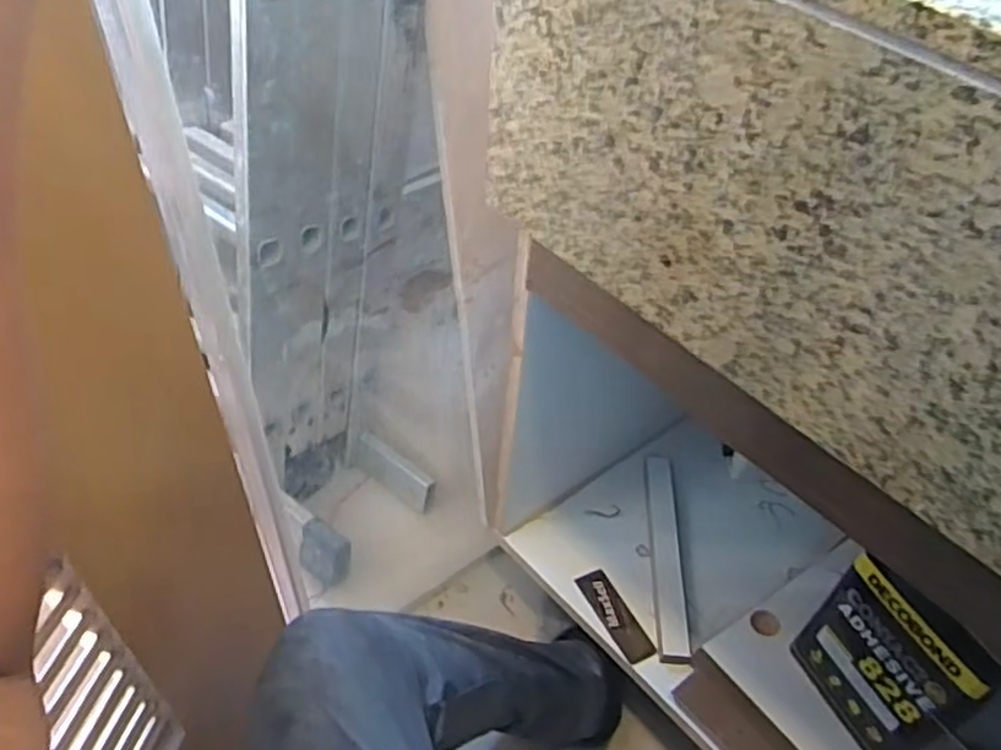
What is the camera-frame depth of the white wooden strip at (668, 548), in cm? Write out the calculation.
Edge pixels: (654, 455), (676, 664)
Physical span across the view ≈ 27.8 cm
Apparent span = sqrt((676 - 654)^2 + (664 - 455)^2) = 210 px
Focal length ≈ 770 px
Depth = focal length * physical span / apparent span = 770 * 27.8 / 210 = 101.9 cm
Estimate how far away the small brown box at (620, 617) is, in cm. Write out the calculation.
Edge pixels: (586, 573), (646, 659)
Physical span across the view ≈ 13.2 cm
Apparent span = sqrt((646 - 586)^2 + (659 - 573)^2) = 105 px
Depth = focal length * physical span / apparent span = 770 * 13.2 / 105 = 96.8 cm
